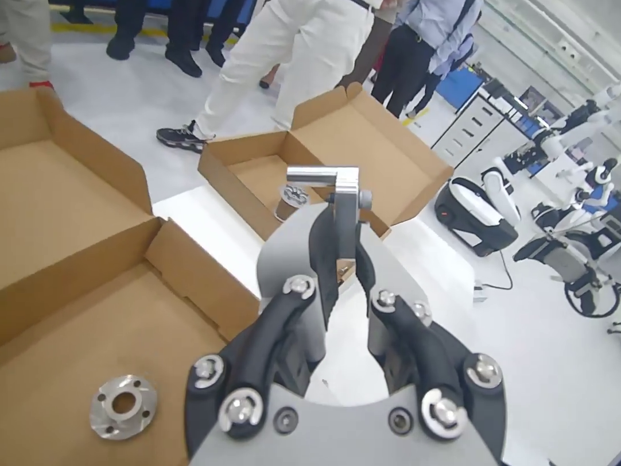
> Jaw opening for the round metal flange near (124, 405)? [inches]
2.2 inches
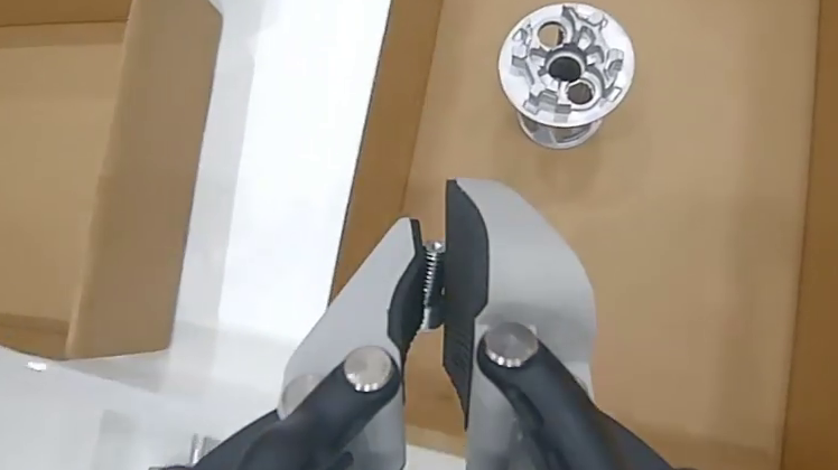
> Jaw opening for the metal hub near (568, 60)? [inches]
2.3 inches
